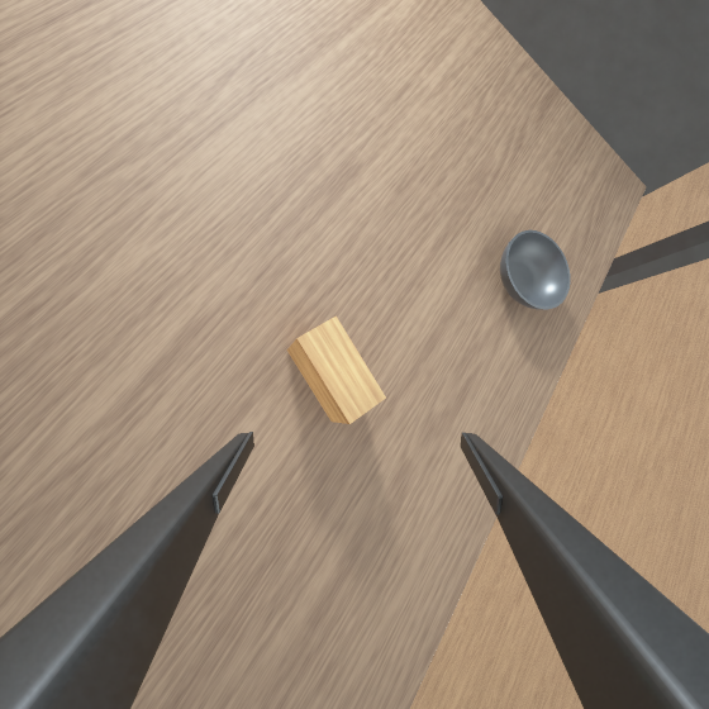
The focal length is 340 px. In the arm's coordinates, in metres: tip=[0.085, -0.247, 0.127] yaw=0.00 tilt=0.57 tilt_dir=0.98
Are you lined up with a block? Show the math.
Block: pixel (336, 372)
Spot straight below the gripper: (282, 420)
Gap right in the image ≈ 0.033 m
Gap up in the image ≈ 0.038 m
Image right, in the arm's axes = (cos(yaw), sin(yaw)) = (cos(0.00), sin(0.00)) = (1.000, 0.000)
Image up, in the arm's axes = (-sin(yaw), cos(yaw)) = (0.000, 1.000)
Move = gap right × image right + gap up × image up = 0.033 × (1.000, 0.000) + 0.038 × (0.000, 1.000) = (0.033, 0.038) m
New position = tip + move = (0.085, -0.247) + (0.033, 0.038) = (0.118, -0.209) m
Length of the move = √(0.033² + 0.038²) = 0.050 m
Lined up (within 0.02 m)? 0.050 ≥ 0.02, so no
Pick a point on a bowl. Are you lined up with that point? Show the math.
Bowl: pixel (534, 271)
Spot straight below the gripper: (282, 420)
Gap right in the image ≈ 0.297 m
Gap up in the image ≈ 0.176 m
Image right, in the arm's axes = (cos(yaw), sin(yaw)) = (cos(0.00), sin(0.00)) = (1.000, 0.000)
Image up, in the arm's axes = (-sin(yaw), cos(yaw)) = (0.000, 1.000)
Move = gap right × image right + gap up × image up = 0.297 × (1.000, 0.000) + 0.176 × (0.000, 1.000) = (0.297, 0.176) m
New position = tip + move = (0.085, -0.247) + (0.297, 0.176) = (0.382, -0.071) m
Length of the move = √(0.297² + 0.176²) = 0.345 m
Lined up (within 0.02 m)? 0.345 ≥ 0.02, so no
